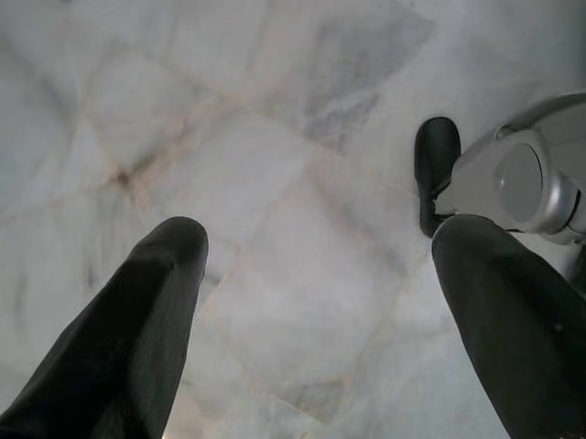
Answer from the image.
Relative to the camera, is the surface at x=430, y=99 farther off than the surface at x=309, y=369?
=> No
Tell me the distance from the viewpoint to the surface at x=219, y=144.
=> Approx. 630 millimetres
camera to the marble floor at x=276, y=137 distance pls
=> Approx. 612 millimetres
Check whether the surface at x=77, y=182 lies at a greater depth than the surface at x=476, y=130.
=> Yes
In this picture, how far from the camera is the surface at x=357, y=363?
=> Approx. 655 millimetres
